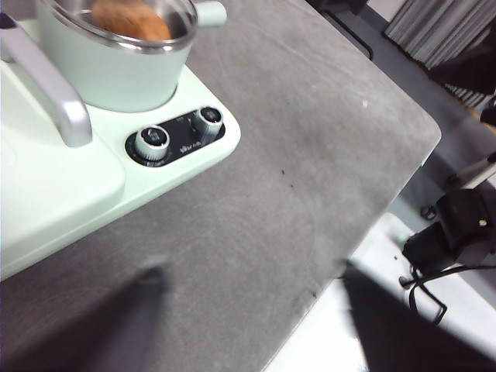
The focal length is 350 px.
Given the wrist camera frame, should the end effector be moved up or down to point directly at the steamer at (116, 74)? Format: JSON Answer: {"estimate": "up"}
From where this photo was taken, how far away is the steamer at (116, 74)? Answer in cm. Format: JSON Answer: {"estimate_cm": 34.5}
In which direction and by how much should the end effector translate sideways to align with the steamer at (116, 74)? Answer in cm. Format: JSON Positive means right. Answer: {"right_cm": -13.5}
